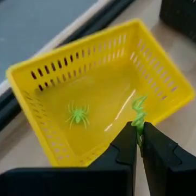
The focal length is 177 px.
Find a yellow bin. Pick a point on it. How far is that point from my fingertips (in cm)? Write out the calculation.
Where the fingertips would meet: at (139, 130), depth ≈ 11.0 cm
Yellow bin: at (45, 81), depth ≈ 19.6 cm
Forward = object depth - fingertip depth = 19.6 - 11.0 = 8.6 cm
Right of the fingertips ≈ -9.7 cm
Down from the fingertips ≈ -3.9 cm
Total distance = √(forward² + right² + down²) = √(8.6² + (-9.7)² + (-3.9)²) = 13.5 cm
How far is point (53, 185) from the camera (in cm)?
3.5
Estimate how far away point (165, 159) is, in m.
0.06
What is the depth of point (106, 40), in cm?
19.9
